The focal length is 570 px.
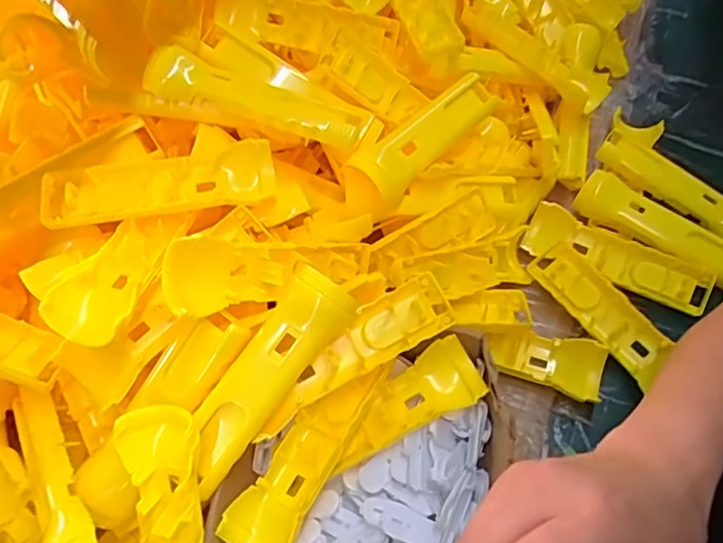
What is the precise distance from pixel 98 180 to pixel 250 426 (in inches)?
8.02

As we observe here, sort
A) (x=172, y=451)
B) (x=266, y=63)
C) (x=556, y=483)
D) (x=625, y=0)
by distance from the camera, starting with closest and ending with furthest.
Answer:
1. (x=556, y=483)
2. (x=172, y=451)
3. (x=266, y=63)
4. (x=625, y=0)

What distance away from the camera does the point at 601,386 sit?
0.476 m

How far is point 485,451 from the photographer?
1.385ft

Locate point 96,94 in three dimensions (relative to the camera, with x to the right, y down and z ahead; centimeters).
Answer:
(-19.6, -13.1, 42.1)

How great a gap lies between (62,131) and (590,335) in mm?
489

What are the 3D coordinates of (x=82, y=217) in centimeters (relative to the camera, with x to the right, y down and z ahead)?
(-19.7, -3.8, 40.3)

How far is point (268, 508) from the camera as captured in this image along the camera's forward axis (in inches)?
14.89

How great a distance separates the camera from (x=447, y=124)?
0.488 meters

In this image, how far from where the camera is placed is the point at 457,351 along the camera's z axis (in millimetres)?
428

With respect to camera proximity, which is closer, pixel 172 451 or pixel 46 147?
pixel 172 451

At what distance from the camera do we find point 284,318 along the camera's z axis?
1.227 ft

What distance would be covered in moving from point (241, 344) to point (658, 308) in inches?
14.43

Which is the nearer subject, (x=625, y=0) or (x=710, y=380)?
(x=710, y=380)

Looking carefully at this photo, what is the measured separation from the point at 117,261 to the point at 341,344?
0.166 meters

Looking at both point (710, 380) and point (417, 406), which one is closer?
point (710, 380)

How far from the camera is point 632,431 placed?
10.93 inches

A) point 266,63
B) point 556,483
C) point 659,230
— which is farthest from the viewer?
point 659,230

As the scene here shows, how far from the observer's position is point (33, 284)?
0.394 m

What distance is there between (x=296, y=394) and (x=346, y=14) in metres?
0.326

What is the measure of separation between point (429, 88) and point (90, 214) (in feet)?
1.044

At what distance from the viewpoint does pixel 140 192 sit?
1.334 feet

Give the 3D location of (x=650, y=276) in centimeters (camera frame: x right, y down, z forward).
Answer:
(25.8, 0.4, 50.9)
